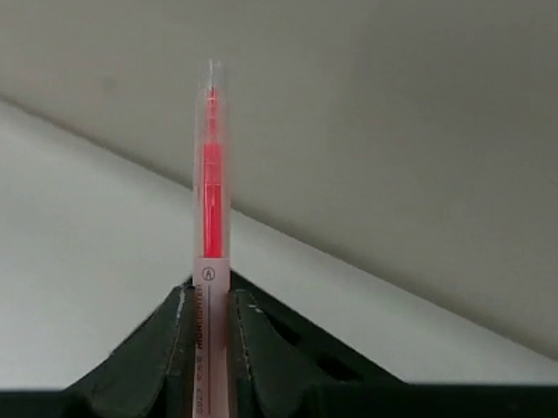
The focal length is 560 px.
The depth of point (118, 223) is 56.4 centimeters.
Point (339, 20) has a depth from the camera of 45.4 centimeters.
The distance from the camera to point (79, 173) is 60.2 centimeters.
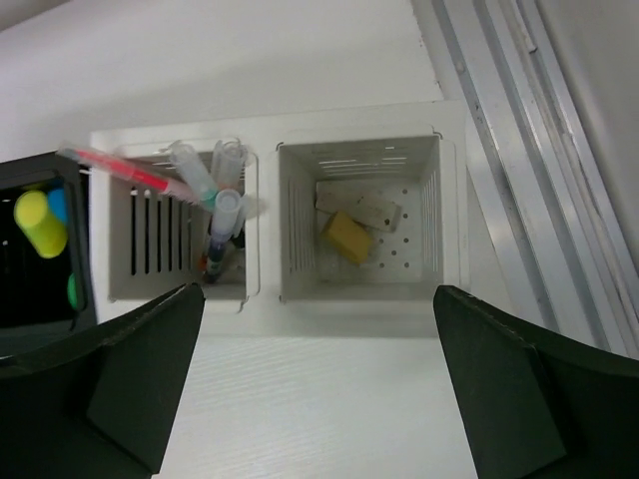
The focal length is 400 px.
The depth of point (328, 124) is 18.3 centimeters.
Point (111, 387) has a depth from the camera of 8.7 centimeters.
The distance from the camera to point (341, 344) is 30.6 centimeters.
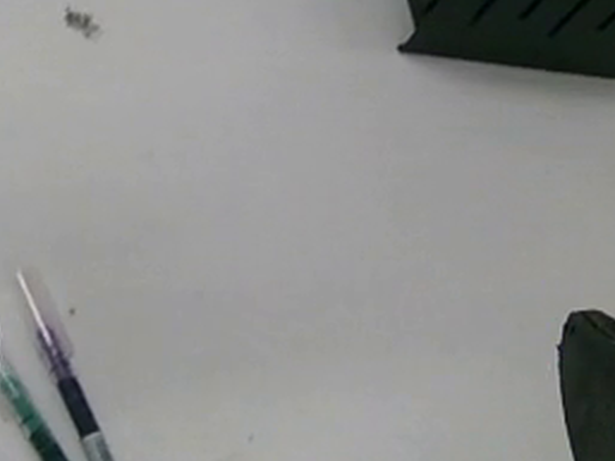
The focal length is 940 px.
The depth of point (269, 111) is 53.6 centimeters.
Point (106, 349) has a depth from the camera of 43.7 centimeters.
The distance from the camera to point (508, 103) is 61.6 centimeters.
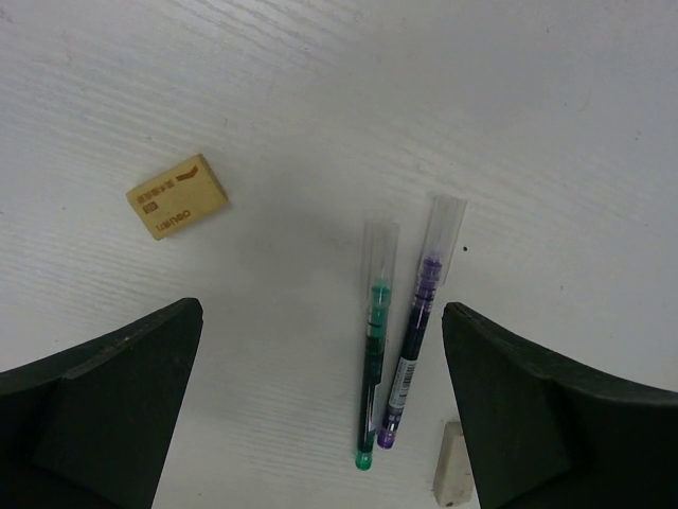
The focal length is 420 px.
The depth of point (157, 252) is 17.5 centimeters.
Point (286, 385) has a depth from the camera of 20.9 centimeters.
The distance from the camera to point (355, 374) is 21.3 centimeters.
